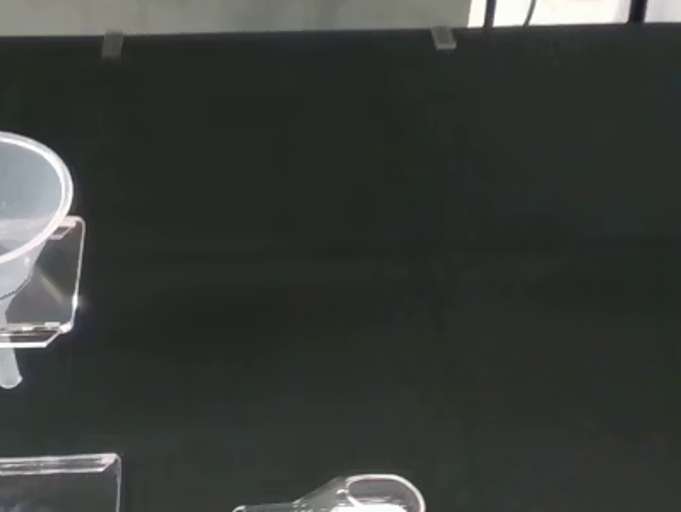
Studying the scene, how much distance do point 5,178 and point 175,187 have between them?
0.36 m

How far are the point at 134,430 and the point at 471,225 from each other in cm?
30.6

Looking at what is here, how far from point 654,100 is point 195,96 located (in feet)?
1.29

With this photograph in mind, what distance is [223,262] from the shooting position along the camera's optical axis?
28.89 inches

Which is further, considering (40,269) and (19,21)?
(19,21)

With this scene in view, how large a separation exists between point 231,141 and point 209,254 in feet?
0.48

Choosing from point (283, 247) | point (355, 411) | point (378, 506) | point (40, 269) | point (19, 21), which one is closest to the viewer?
point (40, 269)

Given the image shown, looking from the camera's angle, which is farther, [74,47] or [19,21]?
[19,21]

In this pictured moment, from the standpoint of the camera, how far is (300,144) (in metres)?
0.85

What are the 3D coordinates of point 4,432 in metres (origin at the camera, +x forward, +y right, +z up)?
(0.601, -0.198, -0.104)

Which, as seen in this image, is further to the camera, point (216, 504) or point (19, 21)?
point (19, 21)

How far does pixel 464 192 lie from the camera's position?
81.5cm

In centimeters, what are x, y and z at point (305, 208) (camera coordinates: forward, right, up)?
(78.8, -2.6, 3.6)

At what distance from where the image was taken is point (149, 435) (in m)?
0.61

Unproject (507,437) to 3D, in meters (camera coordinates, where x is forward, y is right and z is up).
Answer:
(0.624, 0.099, -0.108)

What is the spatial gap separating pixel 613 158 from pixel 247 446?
16.39 inches

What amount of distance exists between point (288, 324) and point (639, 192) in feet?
1.02

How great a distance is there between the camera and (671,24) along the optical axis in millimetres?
1042

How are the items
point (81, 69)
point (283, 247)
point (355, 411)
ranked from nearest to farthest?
point (355, 411), point (283, 247), point (81, 69)

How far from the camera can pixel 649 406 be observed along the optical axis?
0.65 metres

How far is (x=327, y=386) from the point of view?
0.65 m

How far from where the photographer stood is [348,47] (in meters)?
0.98

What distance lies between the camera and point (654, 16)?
1390 mm
